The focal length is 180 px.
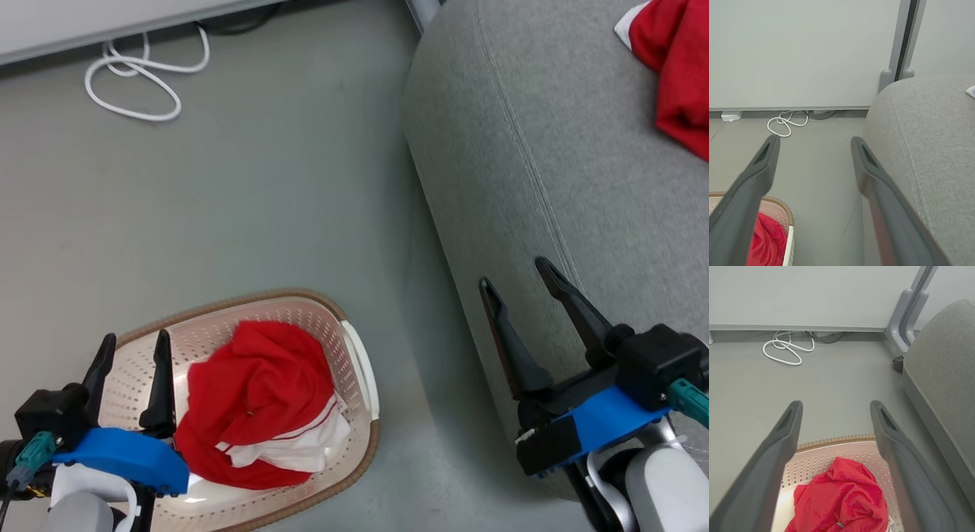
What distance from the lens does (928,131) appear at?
27.0cm

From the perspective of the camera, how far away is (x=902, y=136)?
0.935 feet

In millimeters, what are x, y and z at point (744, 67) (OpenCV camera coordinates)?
(-377, -256, 650)

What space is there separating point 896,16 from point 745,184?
2.141 feet

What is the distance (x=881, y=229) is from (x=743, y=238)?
5.0cm

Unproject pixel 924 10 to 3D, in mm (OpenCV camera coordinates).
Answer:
(243, -362, 552)

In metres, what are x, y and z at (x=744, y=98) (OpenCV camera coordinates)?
(-0.429, -0.154, 0.745)

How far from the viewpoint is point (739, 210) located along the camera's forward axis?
0.060m

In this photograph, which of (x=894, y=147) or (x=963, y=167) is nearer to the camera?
(x=963, y=167)

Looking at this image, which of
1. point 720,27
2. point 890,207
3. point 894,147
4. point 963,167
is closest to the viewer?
point 890,207

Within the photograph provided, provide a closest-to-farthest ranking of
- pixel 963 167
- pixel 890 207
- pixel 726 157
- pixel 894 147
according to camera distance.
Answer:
pixel 890 207, pixel 963 167, pixel 894 147, pixel 726 157

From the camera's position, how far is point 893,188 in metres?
0.073

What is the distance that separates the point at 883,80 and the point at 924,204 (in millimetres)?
573

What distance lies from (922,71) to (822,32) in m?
0.384

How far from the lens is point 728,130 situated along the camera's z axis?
770 millimetres

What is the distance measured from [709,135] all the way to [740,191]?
2.921 ft

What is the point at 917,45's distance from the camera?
0.623m

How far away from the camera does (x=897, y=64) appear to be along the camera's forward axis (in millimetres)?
677

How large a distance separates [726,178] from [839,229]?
0.425 m

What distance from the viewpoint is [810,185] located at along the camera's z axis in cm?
58.8

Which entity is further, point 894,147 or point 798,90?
point 798,90

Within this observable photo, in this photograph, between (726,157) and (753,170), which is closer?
(753,170)

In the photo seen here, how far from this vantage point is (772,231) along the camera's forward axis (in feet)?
1.375
